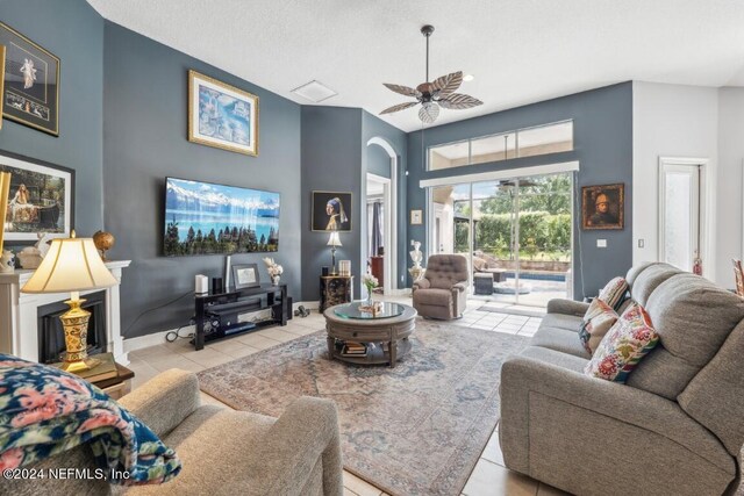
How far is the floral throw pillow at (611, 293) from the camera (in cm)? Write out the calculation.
Edge pixels: (624, 277), (605, 303)
Physical size ~ 26.2 cm
Size in pixels = sqrt((624 - 605)**2 + (303 - 277)**2) = 32 px
Focal length ~ 320 px
Distance from the camera = focal length * physical size / size in pixels = 320 * 26.2 / 32 = 262.0 cm
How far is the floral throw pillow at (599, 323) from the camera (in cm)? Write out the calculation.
Edge pixels: (611, 308), (584, 347)
Physical size ~ 31.1 cm
Size in pixels = sqrt((611 - 584)**2 + (347 - 308)**2) = 47 px
Distance from the camera = focal length * physical size / size in pixels = 320 * 31.1 / 47 = 211.7 cm
